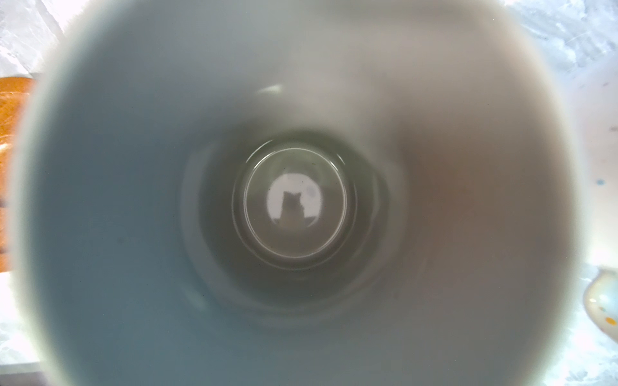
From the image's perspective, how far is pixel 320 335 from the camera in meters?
0.101

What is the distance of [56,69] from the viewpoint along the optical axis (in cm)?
6.0

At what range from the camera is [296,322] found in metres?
0.078

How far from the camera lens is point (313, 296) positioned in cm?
12.4

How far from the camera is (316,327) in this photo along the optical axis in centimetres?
10.7

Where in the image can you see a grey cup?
(294,206)

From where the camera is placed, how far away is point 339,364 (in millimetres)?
87

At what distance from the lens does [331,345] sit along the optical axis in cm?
9.5

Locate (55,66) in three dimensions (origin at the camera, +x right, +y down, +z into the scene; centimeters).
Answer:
(-6.8, -3.1, 6.0)

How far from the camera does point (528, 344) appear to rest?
0.062 meters

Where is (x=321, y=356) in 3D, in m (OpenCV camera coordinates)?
(0.006, 0.047, 0.063)
